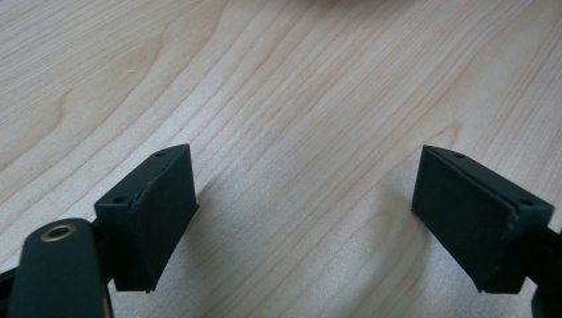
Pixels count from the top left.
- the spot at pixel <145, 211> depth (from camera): 6 centimetres
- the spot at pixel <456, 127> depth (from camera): 12 centimetres
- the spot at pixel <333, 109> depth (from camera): 12 centimetres
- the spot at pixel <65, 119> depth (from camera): 12 centimetres
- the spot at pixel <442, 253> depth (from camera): 10 centimetres
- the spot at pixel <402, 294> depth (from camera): 9 centimetres
